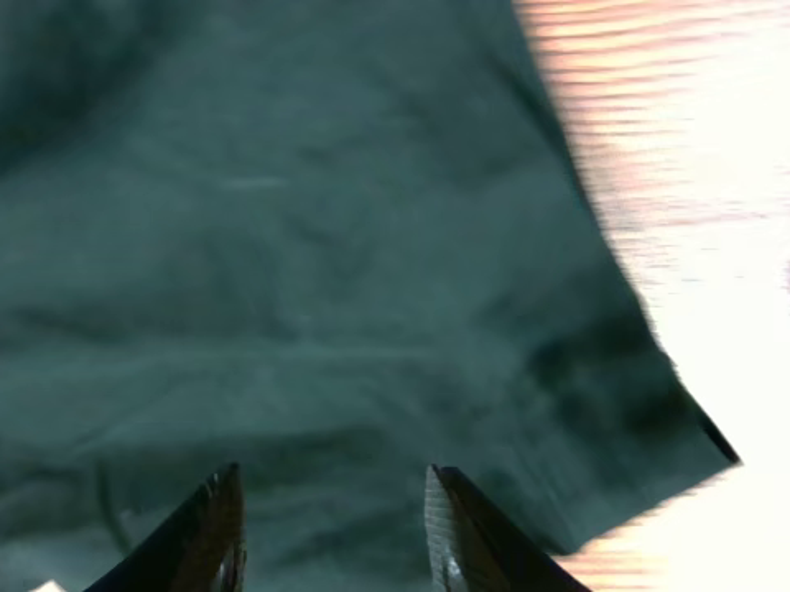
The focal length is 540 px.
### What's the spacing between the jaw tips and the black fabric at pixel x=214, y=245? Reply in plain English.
Distance from the fingertips to the black fabric at pixel x=214, y=245: 4.2 in.

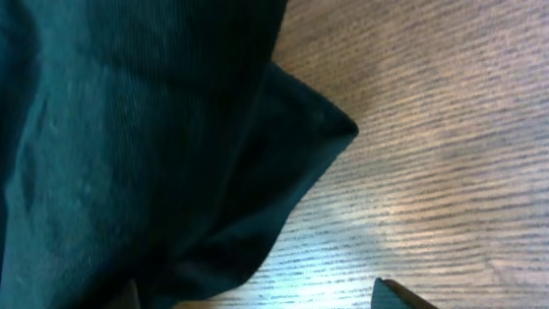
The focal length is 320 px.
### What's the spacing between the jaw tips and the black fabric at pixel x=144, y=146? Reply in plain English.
Distance from the fingertips to the black fabric at pixel x=144, y=146: 2.1 in.

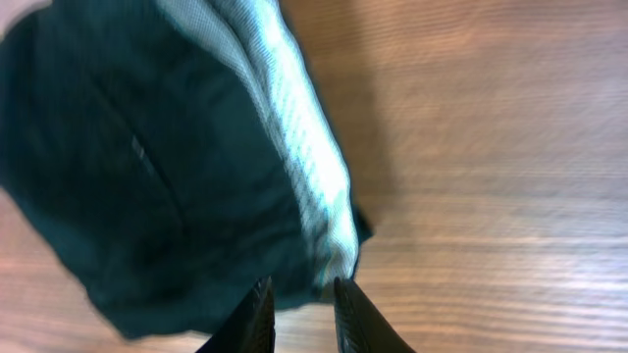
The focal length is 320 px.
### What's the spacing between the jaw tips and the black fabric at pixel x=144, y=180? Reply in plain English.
Distance from the fingertips to the black fabric at pixel x=144, y=180: 8.6 in.

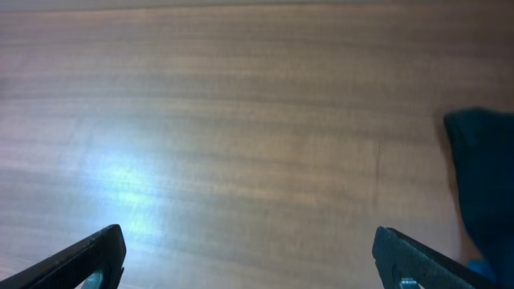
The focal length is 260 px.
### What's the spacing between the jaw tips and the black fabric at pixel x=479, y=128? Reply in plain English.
Distance from the fingertips to the black fabric at pixel x=479, y=128: 14.2 in.

